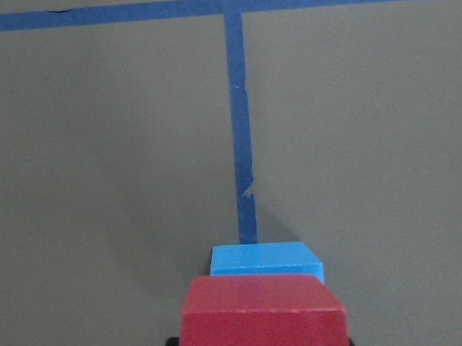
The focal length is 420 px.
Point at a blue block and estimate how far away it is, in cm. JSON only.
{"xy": [272, 264], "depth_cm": 18.2}
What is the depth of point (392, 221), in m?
0.226
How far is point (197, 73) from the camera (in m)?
0.231
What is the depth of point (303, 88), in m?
0.230
